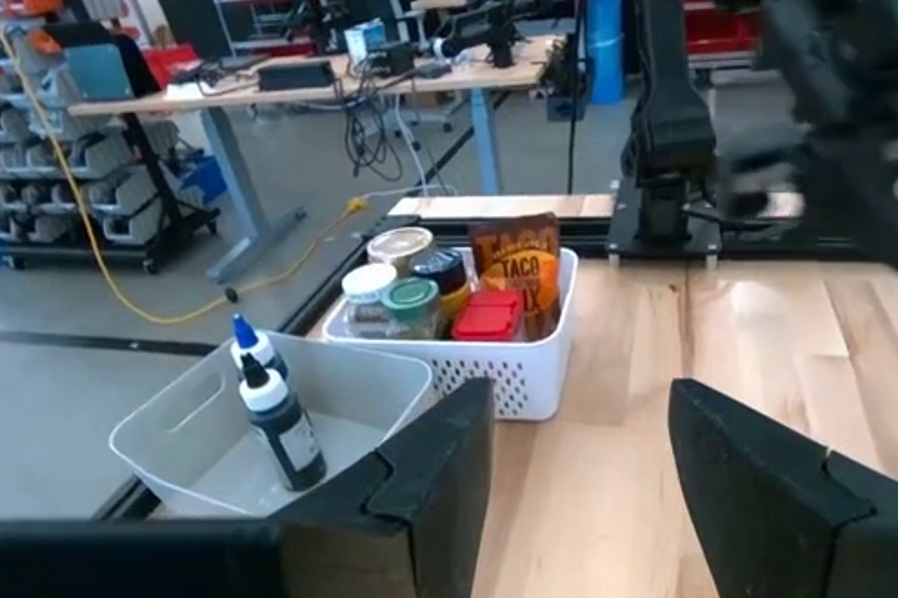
Assuming grippers parked at each side edge of the image and the closer one picks things up, will the right gripper pick up the blue-capped bottle @ (249, 344)? No.
Looking at a transparency of this image from the side where it reads correctly, is the blue-capped bottle @ (249, 344) to the left or right? Left.
